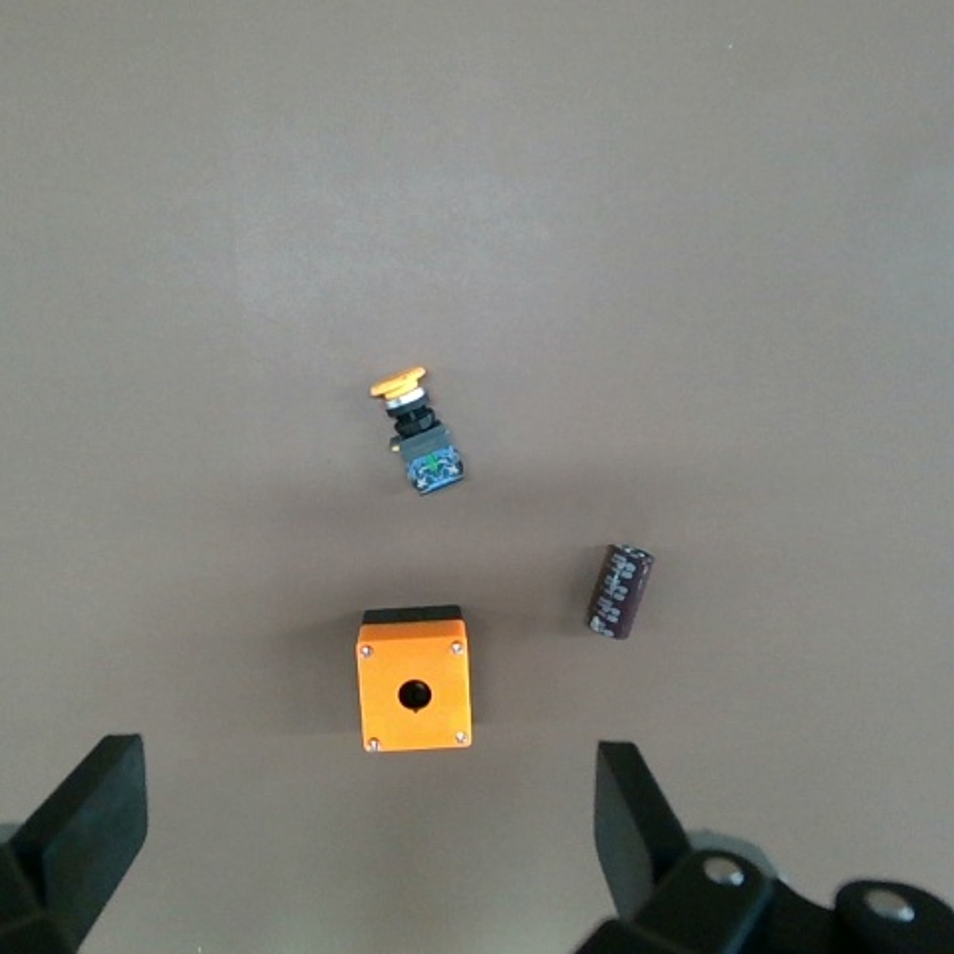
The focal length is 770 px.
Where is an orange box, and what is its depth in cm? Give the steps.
Position in the image: (412, 650)
Edges: (410, 609), (417, 748)
Size in the image = √((417 − 410)² + (748 − 609)²) = 139 px
True size ≈ 9.3 cm
Distance from the camera = focal length × true size / size in the image = 770 × 9.3 / 139 = 51.5 cm
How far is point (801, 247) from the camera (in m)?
0.517
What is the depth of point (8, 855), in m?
0.113
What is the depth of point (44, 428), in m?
0.533
